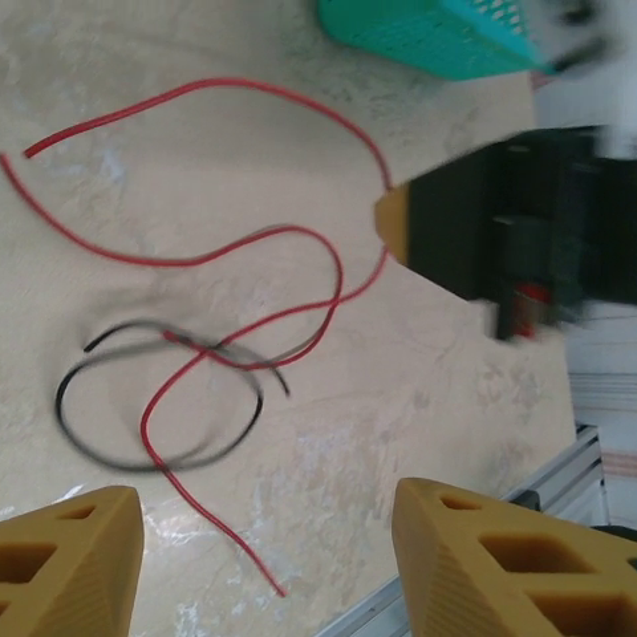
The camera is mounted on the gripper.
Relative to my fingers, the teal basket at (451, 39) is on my right.
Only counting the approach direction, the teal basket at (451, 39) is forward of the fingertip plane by 33.6 centimeters.
